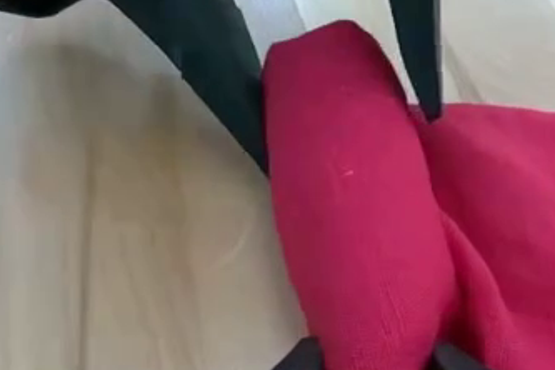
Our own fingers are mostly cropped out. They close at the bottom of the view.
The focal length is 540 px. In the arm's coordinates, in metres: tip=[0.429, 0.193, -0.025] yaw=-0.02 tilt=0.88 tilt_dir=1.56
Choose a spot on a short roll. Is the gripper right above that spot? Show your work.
Short roll: at (365, 299)
Where the gripper would land: (379, 357)
Gap right in the image ≈ -0.003 m
Gap up in the image ≈ 0.006 m
Image right, in the arm's axes = (cos(yaw), sin(yaw)) = (cos(-0.02), sin(-0.02)) = (1.000, -0.020)
Image up, in the arm's axes = (-sin(yaw), cos(yaw)) = (0.020, 1.000)
Move = gap right · image right + gap up · image up = -0.003 · (1.000, -0.020) + 0.006 · (0.020, 1.000) = (-0.003, 0.006) m
New position = tip + move = (0.429, 0.193) + (-0.003, 0.006) = (0.426, 0.199) m
Length of the move = √((-0.003)² + 0.006²) = 0.007 m
Lined up (within 0.02 m)? 0.007 < 0.02, so yes
